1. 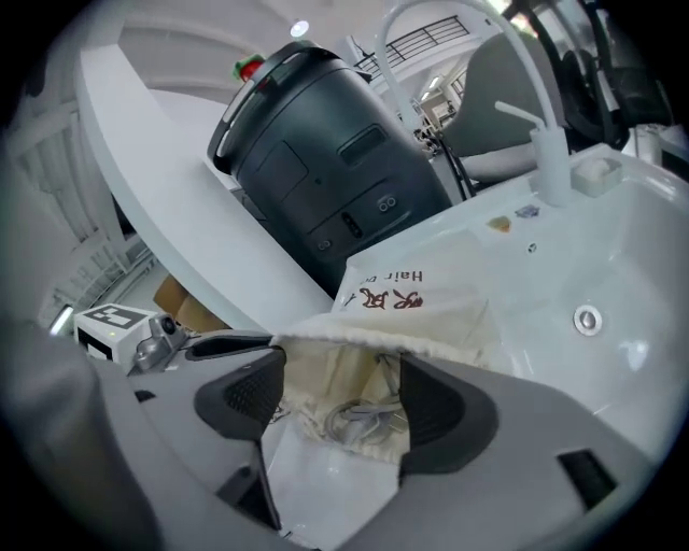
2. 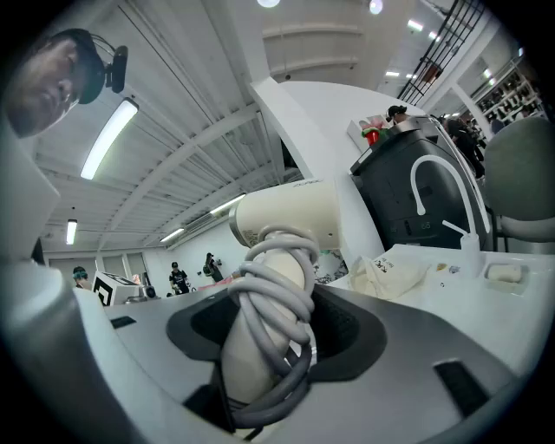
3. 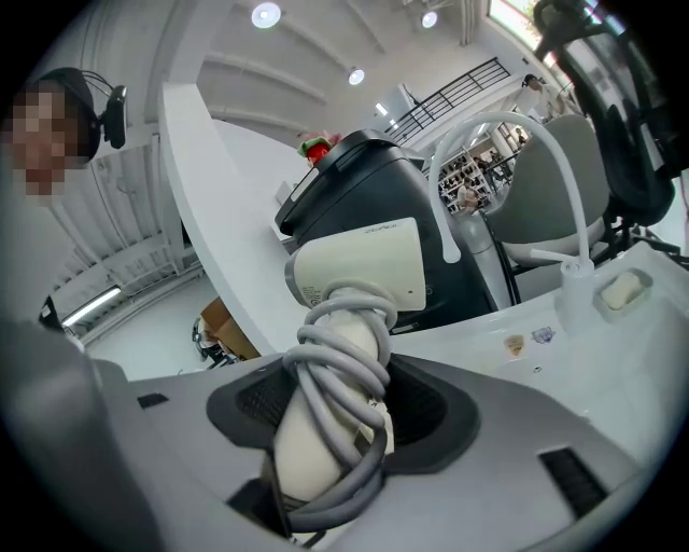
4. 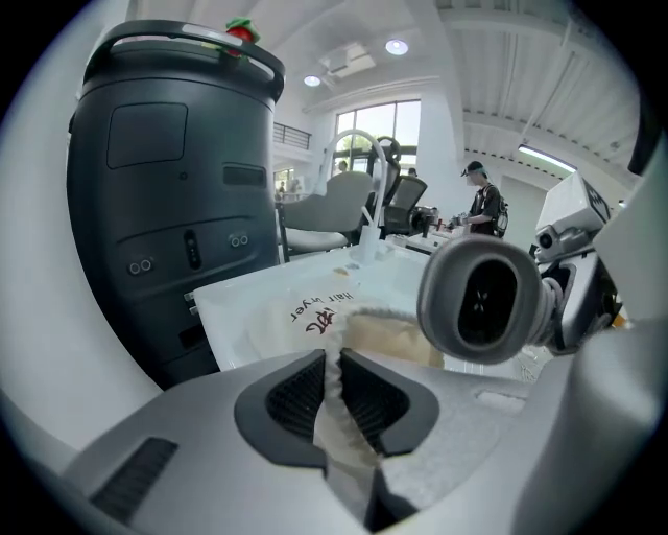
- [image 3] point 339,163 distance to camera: 0.423m
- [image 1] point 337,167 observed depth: 0.377m
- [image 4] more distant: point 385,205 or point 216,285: Point 385,205
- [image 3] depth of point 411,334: 0.385m
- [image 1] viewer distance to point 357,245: 0.501m
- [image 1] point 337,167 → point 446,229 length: 0.304m
